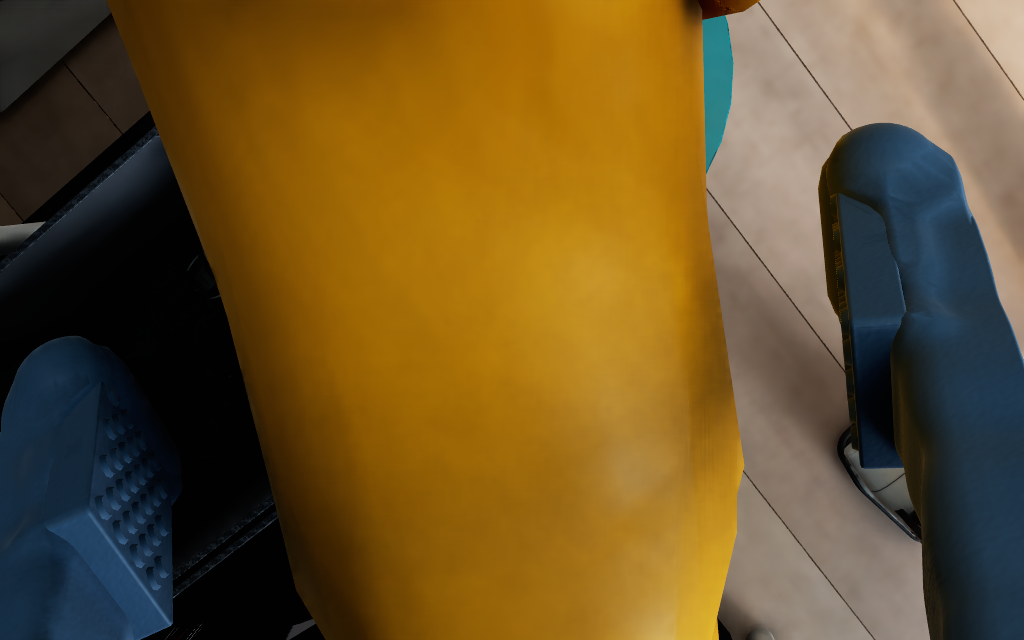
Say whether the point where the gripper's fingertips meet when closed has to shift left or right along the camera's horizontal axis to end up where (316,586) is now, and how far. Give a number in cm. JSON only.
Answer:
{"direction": "left", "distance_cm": 2.0}

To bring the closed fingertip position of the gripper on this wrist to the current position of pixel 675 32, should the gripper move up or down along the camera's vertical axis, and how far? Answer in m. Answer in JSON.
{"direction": "up", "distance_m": 0.027}

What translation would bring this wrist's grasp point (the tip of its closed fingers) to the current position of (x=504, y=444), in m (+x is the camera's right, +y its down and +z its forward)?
(0.005, 0.015, -0.036)

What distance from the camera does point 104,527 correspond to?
10.5 cm

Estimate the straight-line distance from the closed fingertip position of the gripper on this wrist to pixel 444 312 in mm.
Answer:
46

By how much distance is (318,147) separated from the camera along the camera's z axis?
0.080m

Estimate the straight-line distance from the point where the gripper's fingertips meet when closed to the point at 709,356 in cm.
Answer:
3.9

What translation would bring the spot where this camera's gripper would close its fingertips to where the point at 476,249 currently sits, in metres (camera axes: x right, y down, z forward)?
(0.002, -0.006, -0.049)

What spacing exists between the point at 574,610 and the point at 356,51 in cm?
7.3

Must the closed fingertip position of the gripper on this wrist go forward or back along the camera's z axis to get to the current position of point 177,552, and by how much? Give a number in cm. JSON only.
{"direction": "forward", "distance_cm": 81.3}

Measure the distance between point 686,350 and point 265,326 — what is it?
1.85 inches

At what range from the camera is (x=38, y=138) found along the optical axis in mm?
1238

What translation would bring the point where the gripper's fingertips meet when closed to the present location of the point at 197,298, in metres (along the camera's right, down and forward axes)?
(-0.332, -0.022, 0.841)

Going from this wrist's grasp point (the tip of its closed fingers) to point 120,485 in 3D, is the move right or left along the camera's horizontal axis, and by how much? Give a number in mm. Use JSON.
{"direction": "left", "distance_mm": 44}

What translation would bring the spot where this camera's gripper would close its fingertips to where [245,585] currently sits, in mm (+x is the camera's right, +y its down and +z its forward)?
(-299, 305, 905)

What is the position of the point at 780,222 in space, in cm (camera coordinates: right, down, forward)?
(35.4, -12.9, 120.0)

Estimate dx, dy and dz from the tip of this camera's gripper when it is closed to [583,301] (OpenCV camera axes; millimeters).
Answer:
(13, -1, -43)

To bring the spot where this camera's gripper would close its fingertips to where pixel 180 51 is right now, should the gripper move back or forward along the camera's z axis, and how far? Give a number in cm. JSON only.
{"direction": "back", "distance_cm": 5.9}

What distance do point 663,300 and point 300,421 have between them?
0.042 metres

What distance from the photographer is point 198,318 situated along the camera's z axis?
1.007 metres
